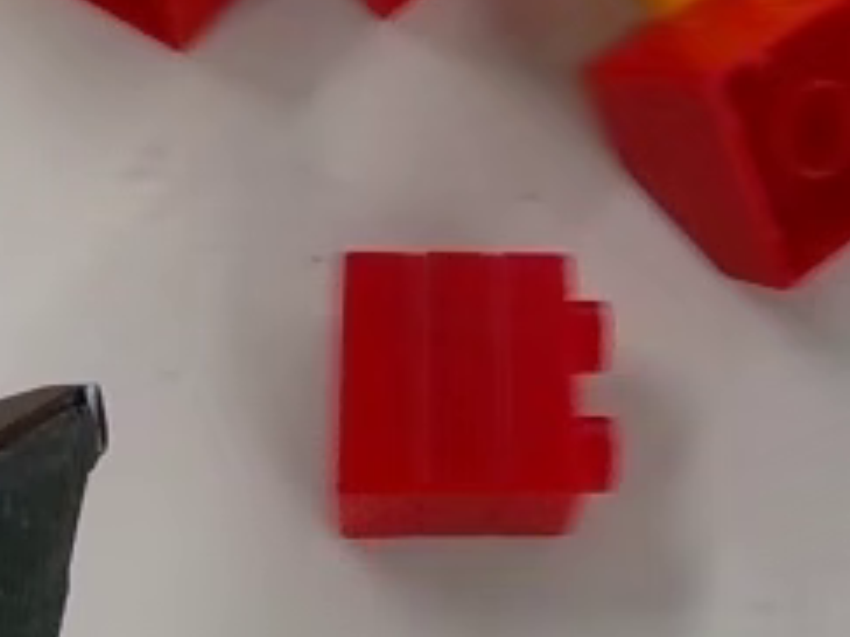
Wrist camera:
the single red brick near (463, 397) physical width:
2.7 cm
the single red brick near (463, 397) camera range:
15.2 cm
